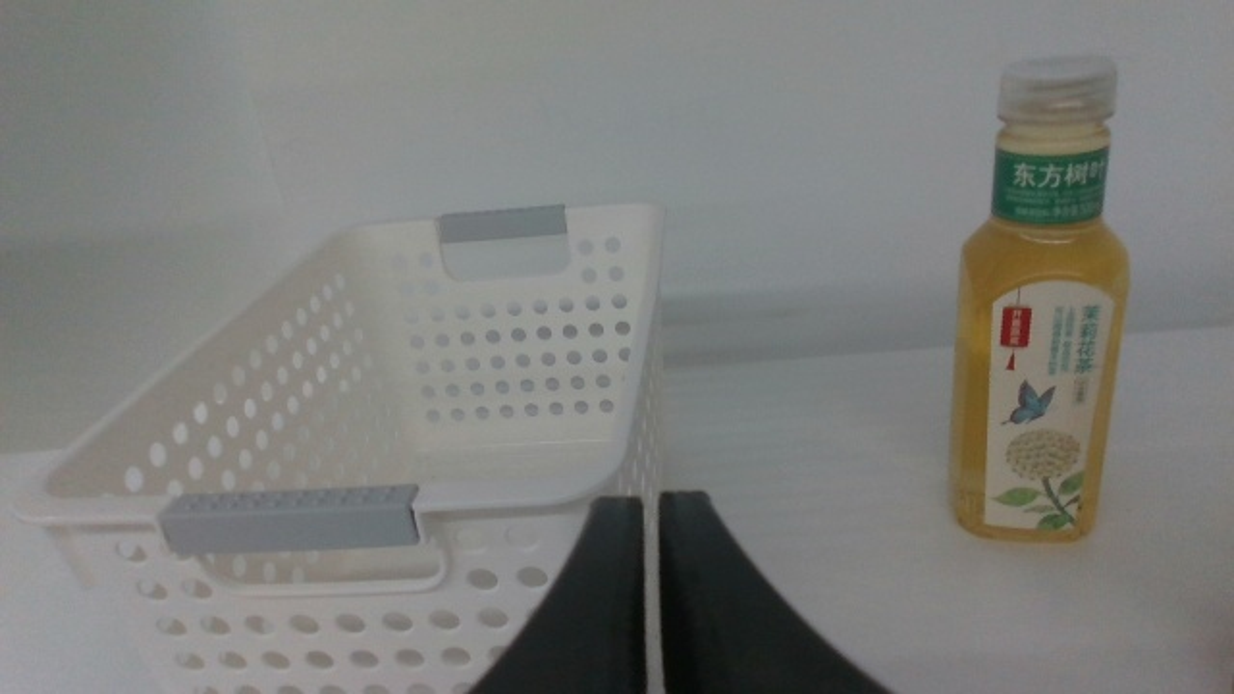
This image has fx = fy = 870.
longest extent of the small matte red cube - small matte red cube not found
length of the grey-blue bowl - no grey-blue bowl visible
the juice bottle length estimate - 201 millimetres
